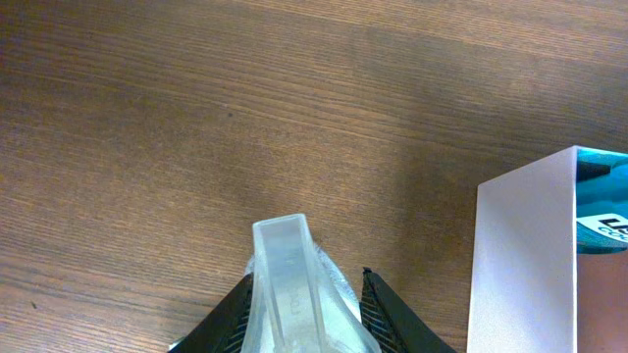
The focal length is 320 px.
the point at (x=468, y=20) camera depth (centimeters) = 28.5
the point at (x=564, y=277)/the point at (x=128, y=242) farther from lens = point at (x=128, y=242)
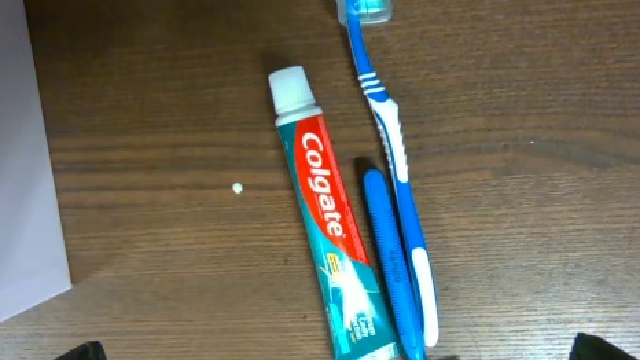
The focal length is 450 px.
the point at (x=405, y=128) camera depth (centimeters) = 21.1
